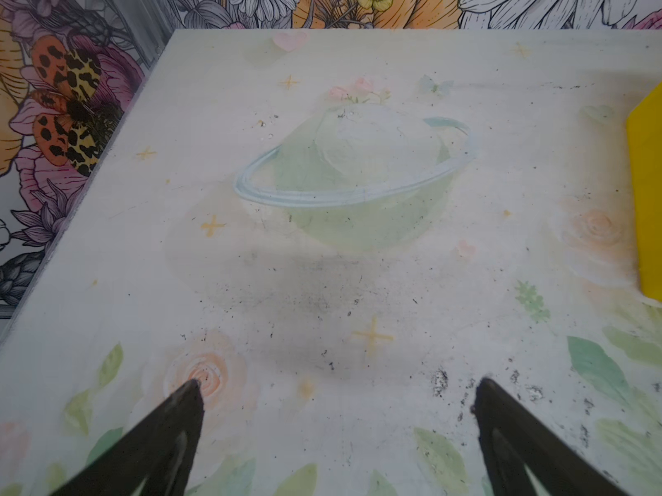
range to pixel (532, 425): 0.07 m.
pixel (344, 388) depth (from camera): 0.22 m.
farthest of pixel (468, 305) and pixel (235, 233): Pixel (235, 233).
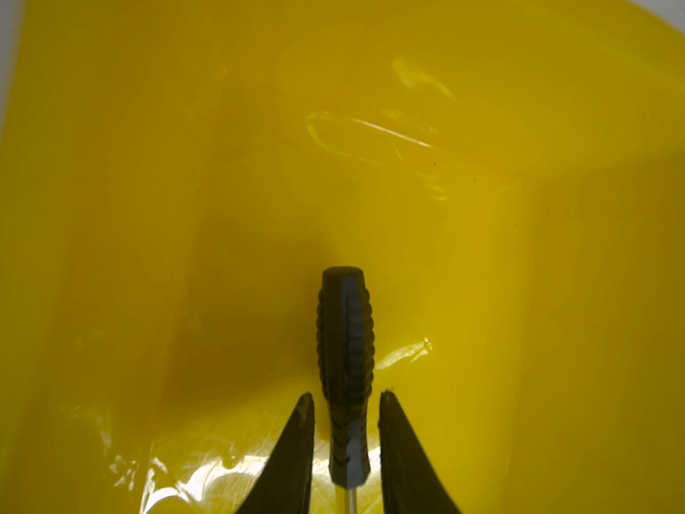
range to pixel (457, 340): 0.13 m.
pixel (648, 137) depth (from camera): 0.09 m.
farthest of pixel (363, 31) and pixel (308, 105): Pixel (308, 105).
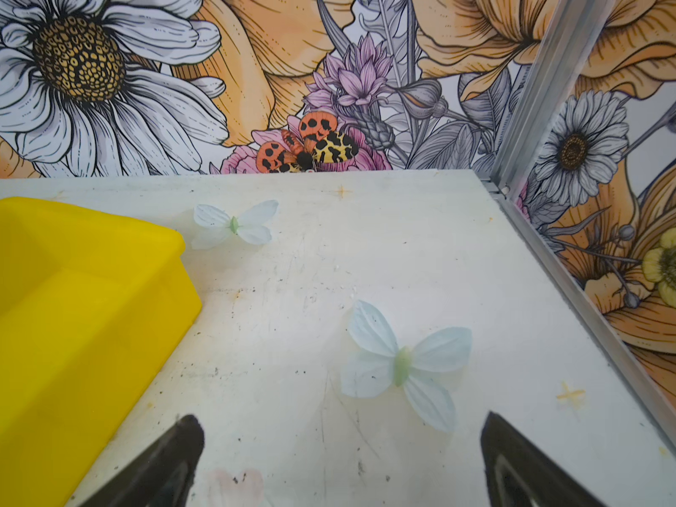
range to pixel (541, 92): 0.37 m.
pixel (395, 150) depth (from camera): 0.44 m.
farthest of pixel (344, 57) and pixel (182, 155): Pixel (182, 155).
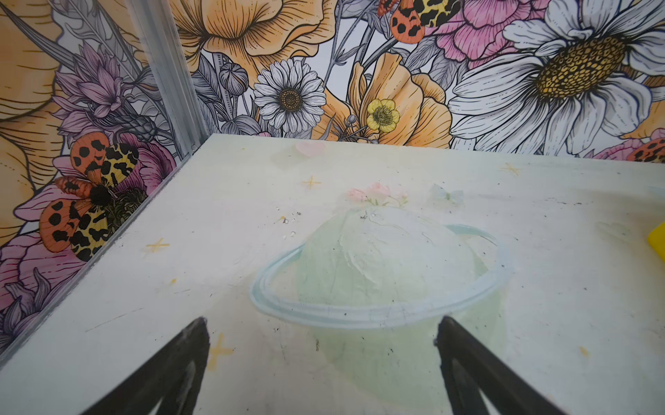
range to pixel (57, 205): 0.25 m.
pixel (138, 111) depth (from camera): 0.35 m.
farthest of pixel (242, 335) and pixel (502, 45): Pixel (502, 45).
